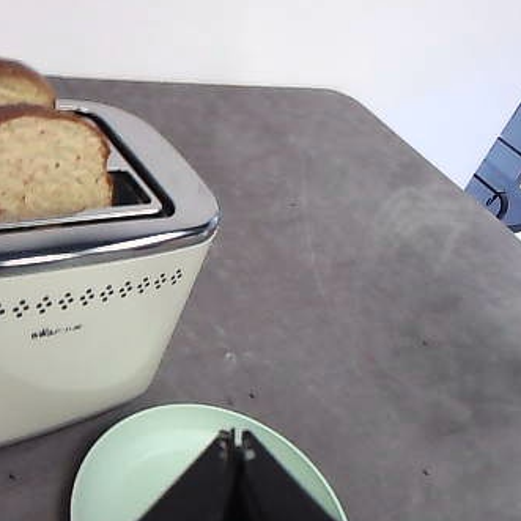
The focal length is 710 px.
fingertips → the plate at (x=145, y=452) (cm): 39.9
